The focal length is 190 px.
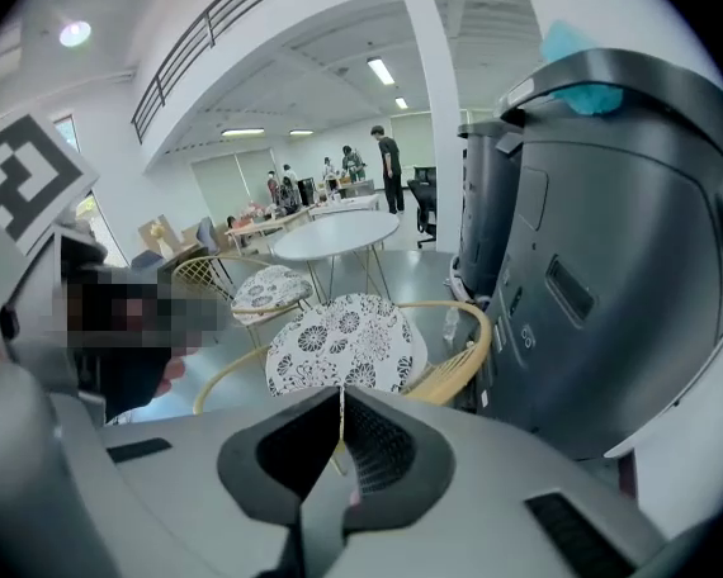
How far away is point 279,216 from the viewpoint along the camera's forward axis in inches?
86.09

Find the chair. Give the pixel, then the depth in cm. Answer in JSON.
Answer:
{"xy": [346, 342], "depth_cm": 49.0}

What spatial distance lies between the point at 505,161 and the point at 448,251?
3.830 ft

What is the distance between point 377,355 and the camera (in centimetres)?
42.6

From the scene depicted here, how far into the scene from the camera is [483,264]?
0.900 m

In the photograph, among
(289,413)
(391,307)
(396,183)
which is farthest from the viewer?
(396,183)

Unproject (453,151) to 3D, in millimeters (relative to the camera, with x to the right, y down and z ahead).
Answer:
(718, -1048, 1222)

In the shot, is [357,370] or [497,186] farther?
[497,186]

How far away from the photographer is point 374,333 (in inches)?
18.94

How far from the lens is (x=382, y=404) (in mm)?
76

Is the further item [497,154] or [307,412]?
[497,154]

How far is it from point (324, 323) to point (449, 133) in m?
1.613

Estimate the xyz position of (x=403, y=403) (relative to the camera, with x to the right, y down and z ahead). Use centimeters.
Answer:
(2.0, 5.1, 7.7)

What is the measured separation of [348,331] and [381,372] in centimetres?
16.7

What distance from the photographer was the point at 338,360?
445 millimetres

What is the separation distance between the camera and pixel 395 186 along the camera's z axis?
3187 millimetres

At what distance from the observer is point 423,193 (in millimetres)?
1807
